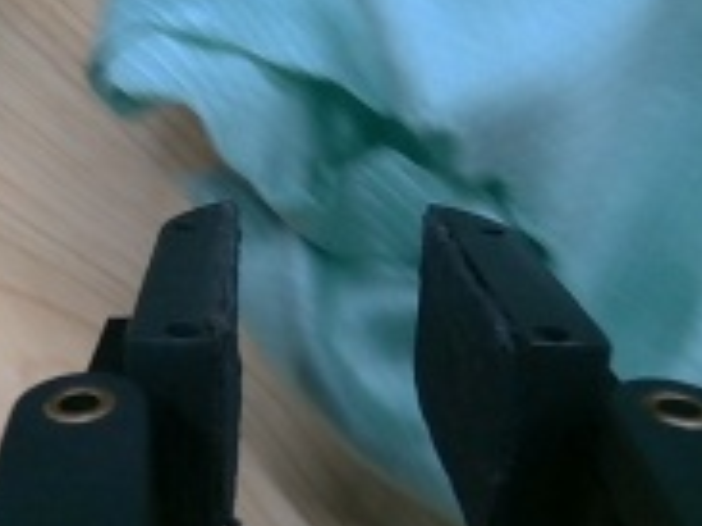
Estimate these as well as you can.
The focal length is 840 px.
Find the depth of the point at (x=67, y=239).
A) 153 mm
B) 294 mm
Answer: A
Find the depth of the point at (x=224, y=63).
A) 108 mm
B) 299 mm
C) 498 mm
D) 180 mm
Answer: A
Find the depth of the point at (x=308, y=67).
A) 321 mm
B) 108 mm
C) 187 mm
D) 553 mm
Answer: B
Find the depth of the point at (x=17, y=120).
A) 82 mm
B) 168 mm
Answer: B
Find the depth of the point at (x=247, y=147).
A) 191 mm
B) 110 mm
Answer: B
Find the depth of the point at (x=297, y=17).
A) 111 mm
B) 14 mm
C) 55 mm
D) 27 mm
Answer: A
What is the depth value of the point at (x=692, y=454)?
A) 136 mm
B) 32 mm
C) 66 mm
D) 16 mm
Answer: C
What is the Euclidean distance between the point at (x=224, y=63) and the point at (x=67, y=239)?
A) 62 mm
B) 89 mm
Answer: A
